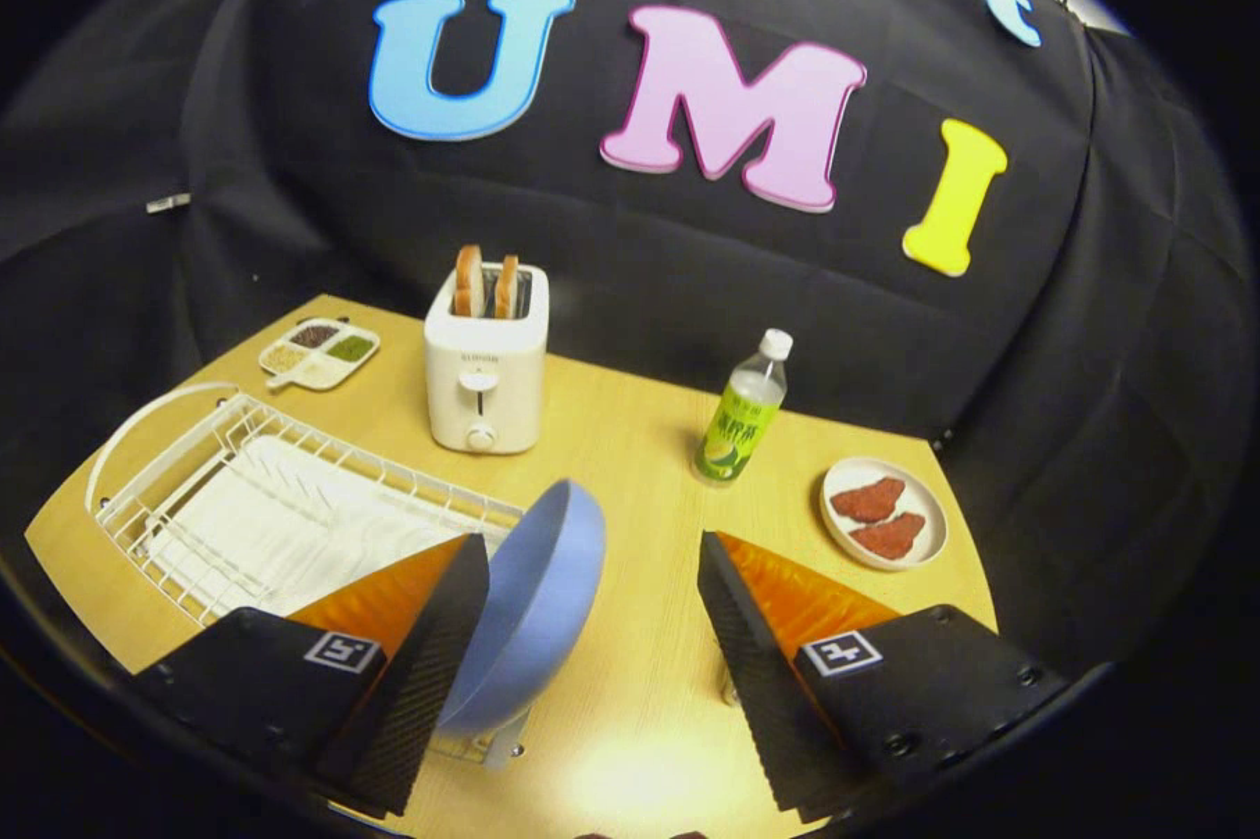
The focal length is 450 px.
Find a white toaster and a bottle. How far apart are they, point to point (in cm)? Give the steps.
White toaster: pixel (486, 350), depth ~ 40.7 cm
Bottle: pixel (752, 399), depth ~ 42.9 cm
Difference across the image ~ 25.8 cm
Depth difference = 42.9 - 40.7 = 2.2 cm
Straight-line distance = sqrt(difference across the image**2 + depth difference**2) = sqrt(25.8**2 + 2.2**2) = 25.9 cm
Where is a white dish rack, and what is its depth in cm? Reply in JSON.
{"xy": [264, 514], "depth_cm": 32.6}
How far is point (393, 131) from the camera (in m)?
0.56
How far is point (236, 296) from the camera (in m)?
0.72
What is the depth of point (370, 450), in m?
0.46
